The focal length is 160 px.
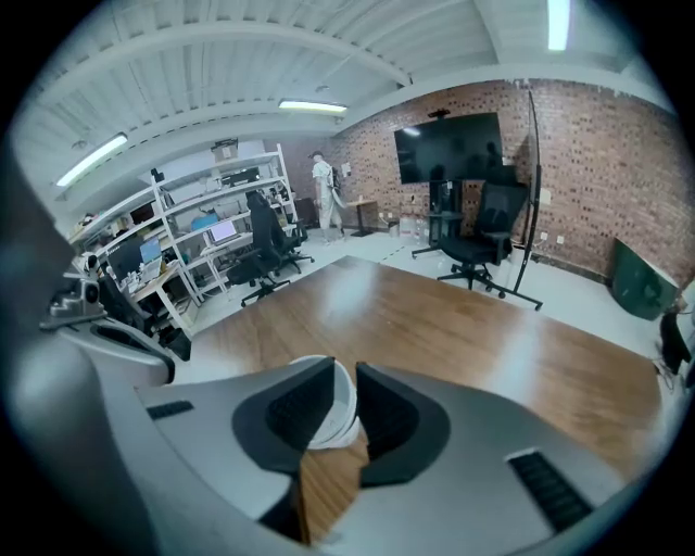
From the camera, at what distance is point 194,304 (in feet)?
6.21

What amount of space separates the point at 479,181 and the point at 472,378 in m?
2.78

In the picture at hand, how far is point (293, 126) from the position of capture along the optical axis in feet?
8.29

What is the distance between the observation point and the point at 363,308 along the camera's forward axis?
359mm

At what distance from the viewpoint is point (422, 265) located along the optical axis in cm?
197.2

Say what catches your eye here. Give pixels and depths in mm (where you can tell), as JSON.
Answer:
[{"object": "white cup", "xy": [341, 409]}, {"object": "tabletop", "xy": [467, 325], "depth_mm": 258}]

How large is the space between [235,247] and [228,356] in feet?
7.53

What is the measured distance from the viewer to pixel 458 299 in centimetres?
32.0

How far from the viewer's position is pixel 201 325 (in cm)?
158.9

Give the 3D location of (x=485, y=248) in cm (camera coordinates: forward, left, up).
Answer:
(110.3, -116.3, 22.0)

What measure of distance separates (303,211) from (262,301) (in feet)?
17.25

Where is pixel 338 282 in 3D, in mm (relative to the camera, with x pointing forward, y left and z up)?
(478, 22, -24)

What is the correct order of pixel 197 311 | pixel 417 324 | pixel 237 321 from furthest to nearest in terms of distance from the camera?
1. pixel 197 311
2. pixel 237 321
3. pixel 417 324

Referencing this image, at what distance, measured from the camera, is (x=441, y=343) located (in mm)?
242

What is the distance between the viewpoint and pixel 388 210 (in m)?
3.23

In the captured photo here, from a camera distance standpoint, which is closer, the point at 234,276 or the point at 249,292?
the point at 234,276

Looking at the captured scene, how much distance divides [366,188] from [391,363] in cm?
379.1

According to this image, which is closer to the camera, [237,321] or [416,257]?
[237,321]
